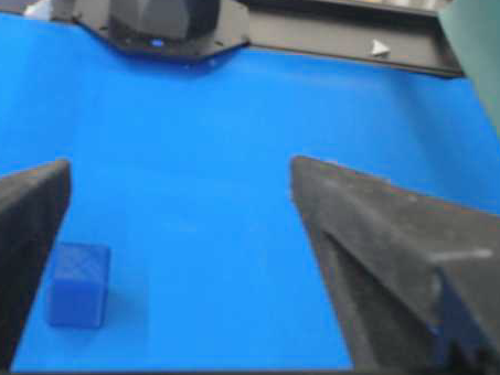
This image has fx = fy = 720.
the blue block grip opening (meters) = 0.04
object length the blue block (meters) = 0.05
the blue block depth (meters) = 0.47
